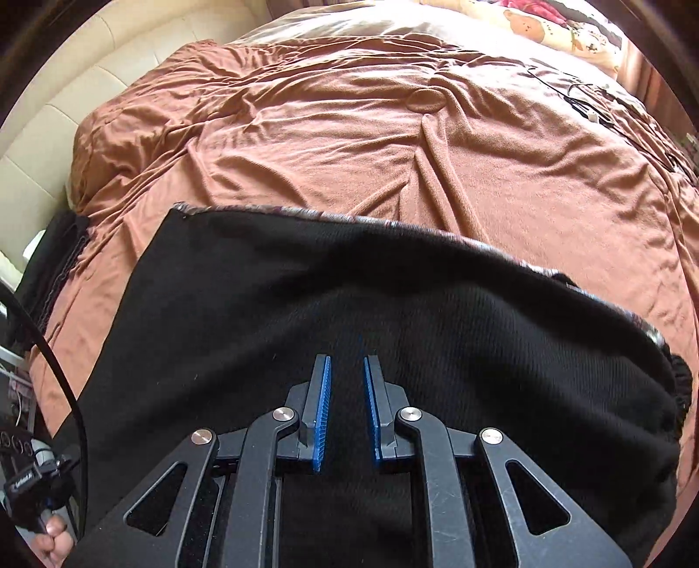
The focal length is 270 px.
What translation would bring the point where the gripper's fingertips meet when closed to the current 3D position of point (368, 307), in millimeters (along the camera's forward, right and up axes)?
(27, 13, 29)

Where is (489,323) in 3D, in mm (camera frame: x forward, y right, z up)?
(123, 74, -15)

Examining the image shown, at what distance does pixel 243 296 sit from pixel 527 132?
13.04 inches

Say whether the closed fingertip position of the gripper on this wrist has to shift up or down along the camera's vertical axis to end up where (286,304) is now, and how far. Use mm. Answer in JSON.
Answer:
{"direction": "up", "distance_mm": 30}

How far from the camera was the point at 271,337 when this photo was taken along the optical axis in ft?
0.503

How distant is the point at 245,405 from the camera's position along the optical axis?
13.6cm

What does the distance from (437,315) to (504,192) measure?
148 millimetres

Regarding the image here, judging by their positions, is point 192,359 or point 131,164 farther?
point 131,164

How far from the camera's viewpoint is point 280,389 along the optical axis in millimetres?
138

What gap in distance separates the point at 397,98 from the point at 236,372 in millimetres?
343

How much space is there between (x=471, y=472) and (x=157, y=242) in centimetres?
28.5

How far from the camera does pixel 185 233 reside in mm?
212

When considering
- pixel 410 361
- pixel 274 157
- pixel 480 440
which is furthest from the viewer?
pixel 274 157

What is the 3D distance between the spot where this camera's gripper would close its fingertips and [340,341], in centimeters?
2.1

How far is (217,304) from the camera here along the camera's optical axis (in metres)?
0.167

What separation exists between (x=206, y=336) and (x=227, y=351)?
0.021 metres

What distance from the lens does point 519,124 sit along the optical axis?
0.215 m

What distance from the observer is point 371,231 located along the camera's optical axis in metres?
0.162

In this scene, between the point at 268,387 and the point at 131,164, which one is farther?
the point at 131,164

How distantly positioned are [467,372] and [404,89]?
0.329m

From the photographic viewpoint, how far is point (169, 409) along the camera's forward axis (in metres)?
0.140

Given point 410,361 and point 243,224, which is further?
point 243,224

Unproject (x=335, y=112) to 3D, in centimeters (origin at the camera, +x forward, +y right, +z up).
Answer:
(27.8, -1.2, 22.1)

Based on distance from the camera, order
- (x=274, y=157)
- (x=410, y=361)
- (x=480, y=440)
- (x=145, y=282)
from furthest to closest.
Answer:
1. (x=274, y=157)
2. (x=145, y=282)
3. (x=410, y=361)
4. (x=480, y=440)

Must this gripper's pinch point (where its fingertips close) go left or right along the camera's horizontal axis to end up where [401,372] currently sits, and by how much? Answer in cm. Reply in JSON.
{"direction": "right", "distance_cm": 2.8}

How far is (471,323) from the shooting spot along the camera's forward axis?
129 millimetres

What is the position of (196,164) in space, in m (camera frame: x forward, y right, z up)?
(0.278, -0.188, 0.165)
